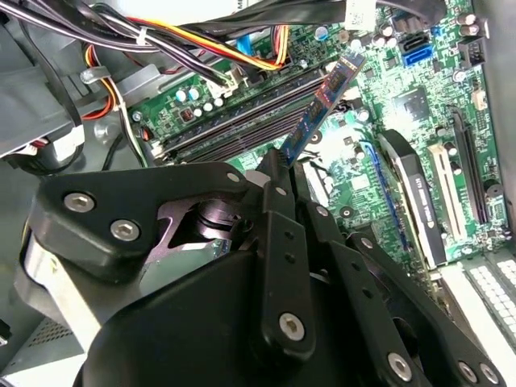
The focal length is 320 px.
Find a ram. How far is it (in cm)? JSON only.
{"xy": [322, 100], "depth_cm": 15.7}
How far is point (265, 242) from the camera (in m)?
0.088
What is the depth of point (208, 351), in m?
0.060
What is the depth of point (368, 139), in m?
0.242
